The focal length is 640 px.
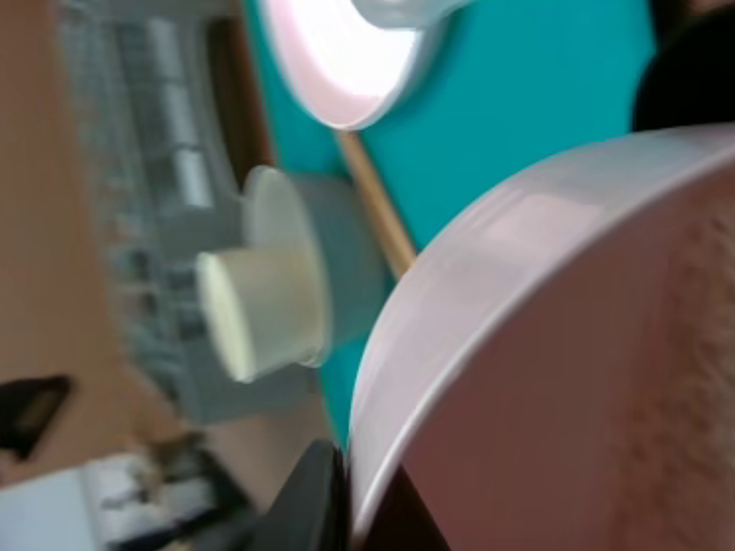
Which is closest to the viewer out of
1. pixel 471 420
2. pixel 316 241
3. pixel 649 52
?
pixel 471 420

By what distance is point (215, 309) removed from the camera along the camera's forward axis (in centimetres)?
36.9

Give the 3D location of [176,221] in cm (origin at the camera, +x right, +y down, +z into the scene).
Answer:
(-14.9, -4.3, 49.2)

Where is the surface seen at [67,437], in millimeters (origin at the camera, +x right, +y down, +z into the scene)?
(-444, 240, 943)

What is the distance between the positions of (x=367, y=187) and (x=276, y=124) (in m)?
0.14

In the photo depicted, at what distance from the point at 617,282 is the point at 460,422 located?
0.04 metres

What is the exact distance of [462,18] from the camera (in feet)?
0.85

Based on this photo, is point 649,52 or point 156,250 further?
point 156,250

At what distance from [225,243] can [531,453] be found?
416mm

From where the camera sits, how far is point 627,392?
0.405 ft

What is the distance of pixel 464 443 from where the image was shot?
0.11m

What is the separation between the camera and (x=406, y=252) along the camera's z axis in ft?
1.09

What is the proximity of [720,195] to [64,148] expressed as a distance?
0.96 metres

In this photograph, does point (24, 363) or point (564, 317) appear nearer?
point (564, 317)

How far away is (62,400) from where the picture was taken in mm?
544

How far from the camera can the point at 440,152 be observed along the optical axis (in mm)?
293

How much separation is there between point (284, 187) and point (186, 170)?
137mm

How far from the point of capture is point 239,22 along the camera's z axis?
487 mm

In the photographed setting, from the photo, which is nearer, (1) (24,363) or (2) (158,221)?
(2) (158,221)

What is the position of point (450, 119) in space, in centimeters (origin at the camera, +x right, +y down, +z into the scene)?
(3.6, -7.0, 28.2)

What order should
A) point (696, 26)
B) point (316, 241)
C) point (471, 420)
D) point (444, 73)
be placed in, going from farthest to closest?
point (316, 241) > point (444, 73) > point (696, 26) > point (471, 420)

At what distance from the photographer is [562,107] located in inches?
8.81

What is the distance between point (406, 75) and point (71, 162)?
2.564 ft
